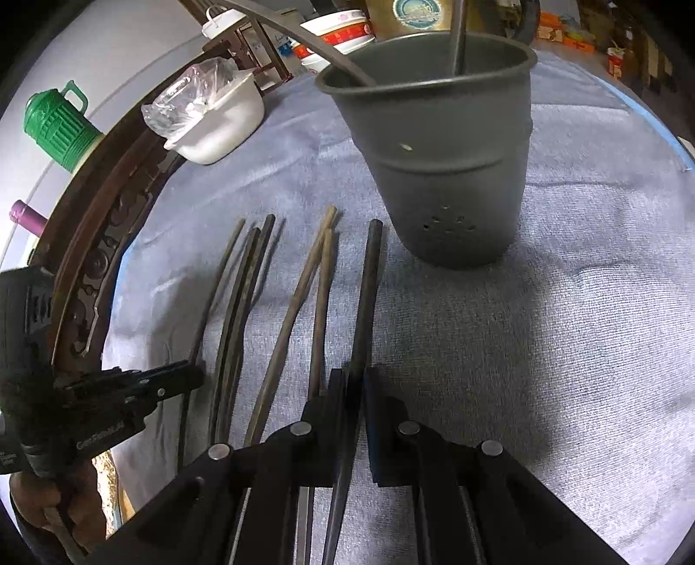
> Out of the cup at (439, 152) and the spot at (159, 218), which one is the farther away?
the spot at (159, 218)
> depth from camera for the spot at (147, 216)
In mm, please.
405 millimetres
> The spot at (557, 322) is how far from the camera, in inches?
3.9 inches
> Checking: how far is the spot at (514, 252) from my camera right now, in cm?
11.9 centimetres
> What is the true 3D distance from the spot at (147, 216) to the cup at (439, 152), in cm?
57.4 centimetres
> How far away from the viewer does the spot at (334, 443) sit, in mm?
74 millimetres
